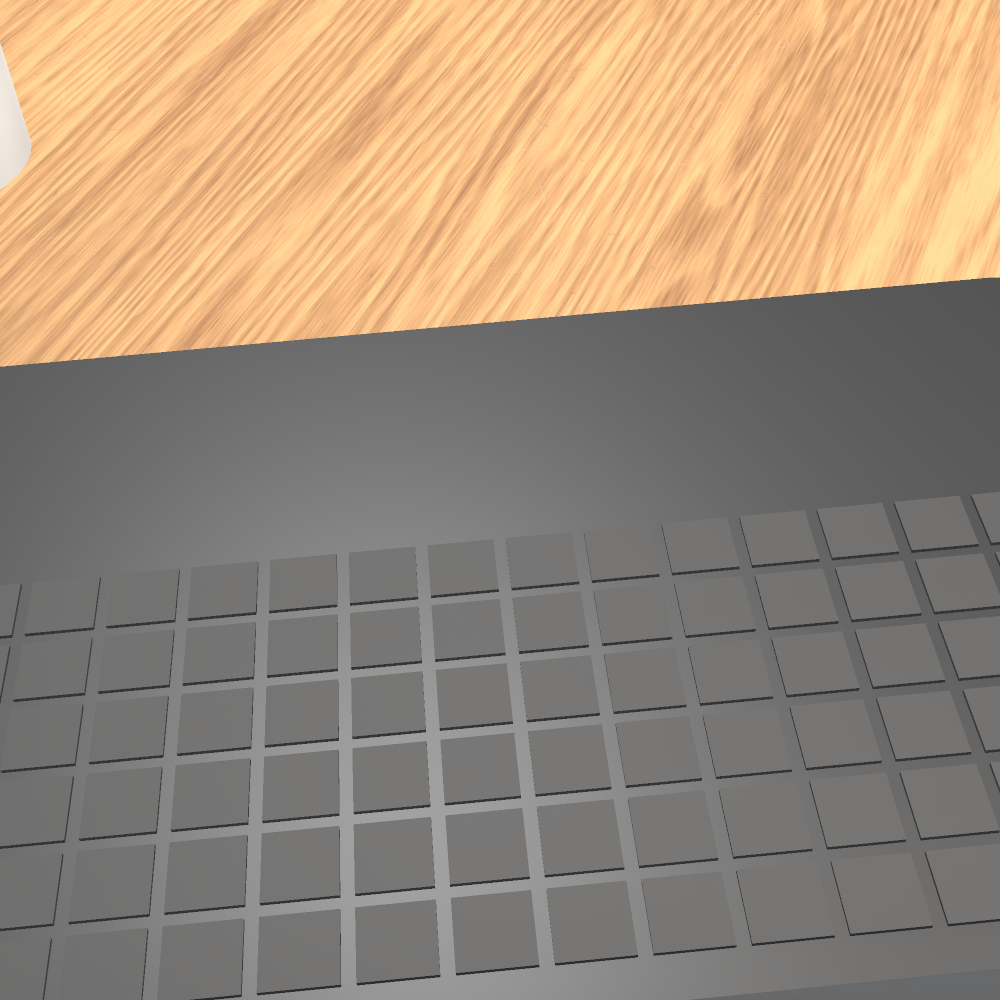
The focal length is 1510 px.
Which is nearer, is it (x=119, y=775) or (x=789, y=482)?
(x=119, y=775)

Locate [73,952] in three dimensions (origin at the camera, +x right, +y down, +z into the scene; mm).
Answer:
(-83, 88, 295)

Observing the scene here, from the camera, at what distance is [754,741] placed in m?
0.32

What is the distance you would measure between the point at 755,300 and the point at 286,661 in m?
0.17

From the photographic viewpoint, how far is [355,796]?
1.039 feet

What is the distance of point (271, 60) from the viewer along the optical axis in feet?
1.82

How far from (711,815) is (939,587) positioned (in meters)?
0.08

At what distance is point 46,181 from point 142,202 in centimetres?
3.8

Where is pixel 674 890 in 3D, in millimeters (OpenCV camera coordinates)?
(34, 77, 298)

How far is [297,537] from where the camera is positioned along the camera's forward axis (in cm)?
37.1

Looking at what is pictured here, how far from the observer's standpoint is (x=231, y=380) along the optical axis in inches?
16.24

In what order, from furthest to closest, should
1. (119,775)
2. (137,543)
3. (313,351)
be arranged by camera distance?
(313,351) → (137,543) → (119,775)

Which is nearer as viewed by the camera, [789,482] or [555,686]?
[555,686]

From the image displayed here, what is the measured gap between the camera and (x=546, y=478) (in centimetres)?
38.1

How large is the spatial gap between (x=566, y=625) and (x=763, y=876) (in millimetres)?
75

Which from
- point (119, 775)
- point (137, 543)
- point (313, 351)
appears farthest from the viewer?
point (313, 351)

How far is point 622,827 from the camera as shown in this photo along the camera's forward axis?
1.016ft

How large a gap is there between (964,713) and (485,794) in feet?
0.34

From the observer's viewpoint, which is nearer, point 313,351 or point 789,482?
point 789,482

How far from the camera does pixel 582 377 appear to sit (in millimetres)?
406

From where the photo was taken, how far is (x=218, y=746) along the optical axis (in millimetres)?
327

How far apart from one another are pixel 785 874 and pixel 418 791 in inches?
3.02

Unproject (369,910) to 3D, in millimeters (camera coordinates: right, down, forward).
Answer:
(-26, 81, 298)
